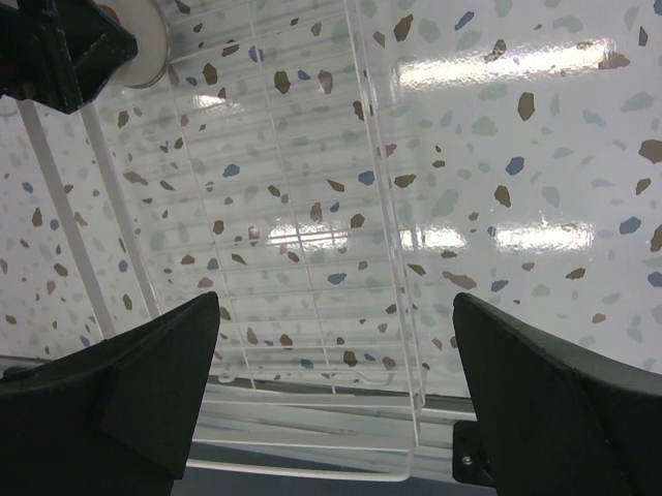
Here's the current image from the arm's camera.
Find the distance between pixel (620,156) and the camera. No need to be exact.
approx. 0.31 m
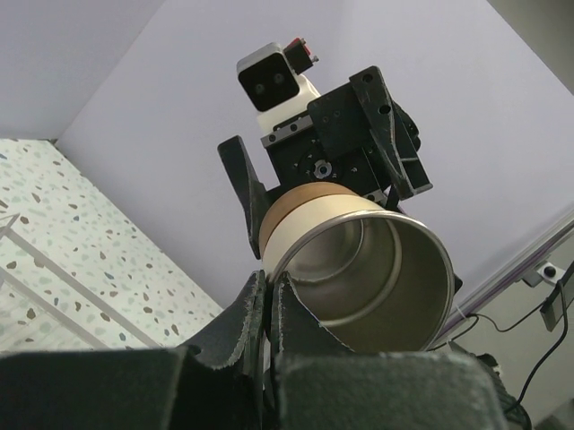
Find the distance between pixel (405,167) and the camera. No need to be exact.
approx. 0.25 m
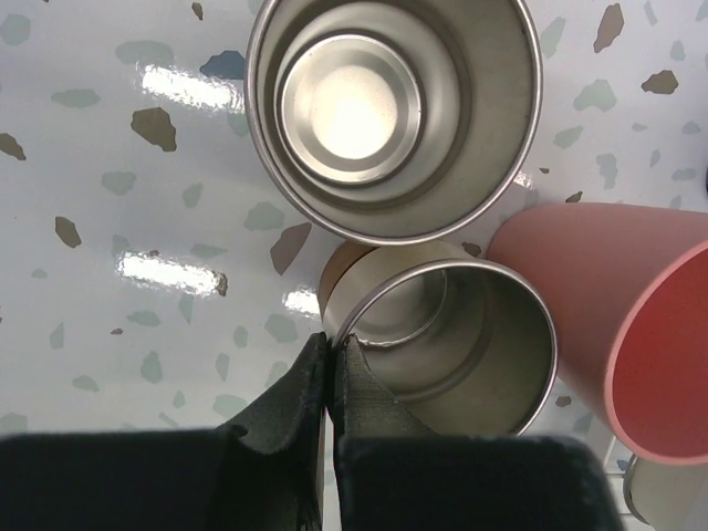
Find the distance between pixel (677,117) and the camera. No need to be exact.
approx. 0.21 m
